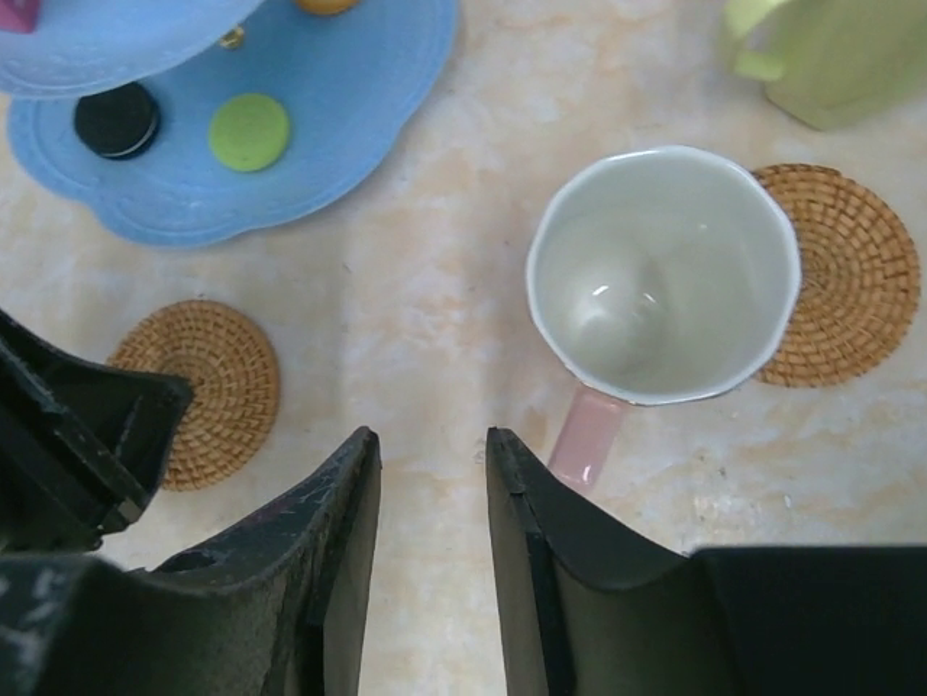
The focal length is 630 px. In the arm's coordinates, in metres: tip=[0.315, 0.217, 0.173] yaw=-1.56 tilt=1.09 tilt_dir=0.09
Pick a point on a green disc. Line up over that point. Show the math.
Green disc: at (249, 129)
Going straight down, the gripper lands at: (491, 466)
Offset right in the picture: about -0.126 m
Offset up in the picture: about 0.176 m
Picture right, in the arm's axes = (cos(yaw), sin(yaw)) = (cos(-1.56), sin(-1.56)) = (0.011, -1.000)
Picture up, in the arm's axes = (-sin(yaw), cos(yaw)) = (1.000, 0.011)
Move = offset right * picture right + offset up * picture up = -0.126 * (0.011, -1.000) + 0.176 * (1.000, 0.011) = (0.175, 0.128) m
Target = tip + move = (0.315, 0.217) + (0.175, 0.128) = (0.490, 0.345) m
Distance to move = sqrt(0.175^2 + 0.128^2) = 0.217 m
Lined up before the move (within 0.02 m)? 0.217 >= 0.02, so no
